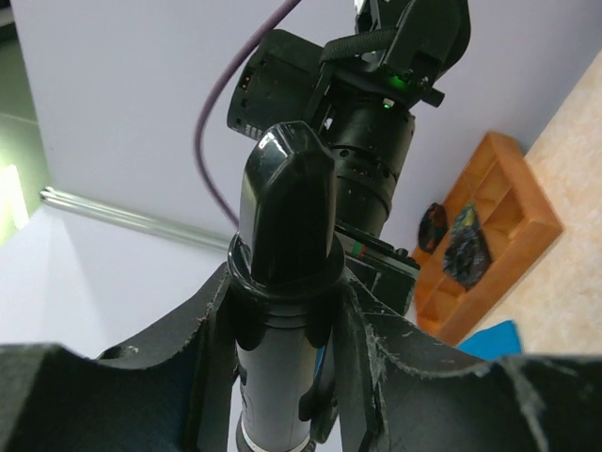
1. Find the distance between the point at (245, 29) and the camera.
68.9 centimetres
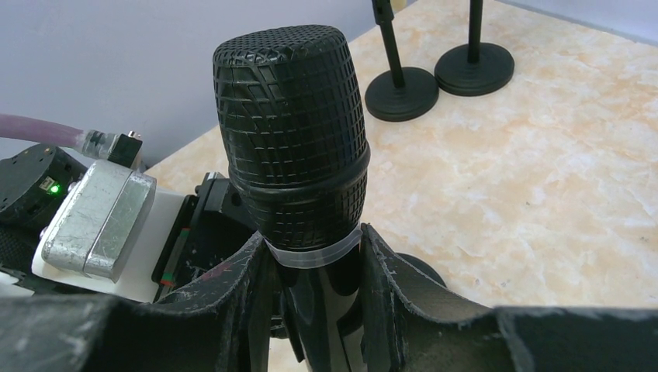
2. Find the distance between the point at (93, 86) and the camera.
53.1 centimetres
